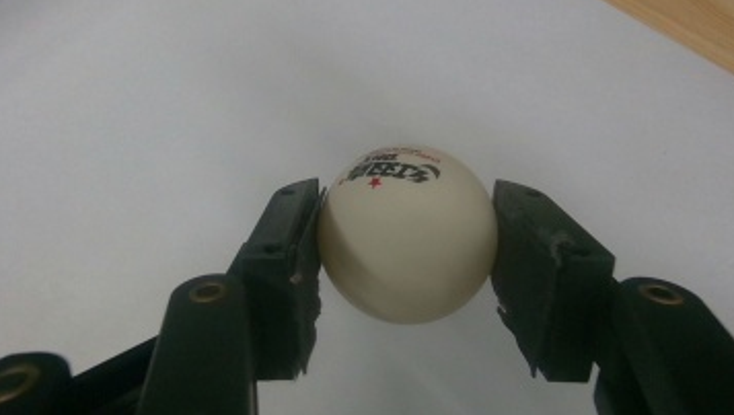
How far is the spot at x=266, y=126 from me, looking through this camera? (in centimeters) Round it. 22
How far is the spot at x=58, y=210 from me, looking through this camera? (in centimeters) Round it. 20
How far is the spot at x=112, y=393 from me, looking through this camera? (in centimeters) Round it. 6
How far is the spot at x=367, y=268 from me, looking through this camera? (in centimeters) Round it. 8
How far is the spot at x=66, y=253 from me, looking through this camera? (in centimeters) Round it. 20
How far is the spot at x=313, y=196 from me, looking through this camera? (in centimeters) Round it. 10
